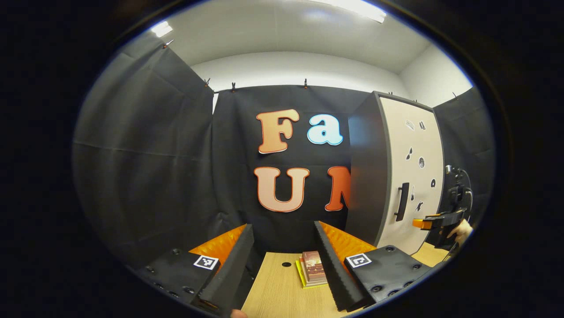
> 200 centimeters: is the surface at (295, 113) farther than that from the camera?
no
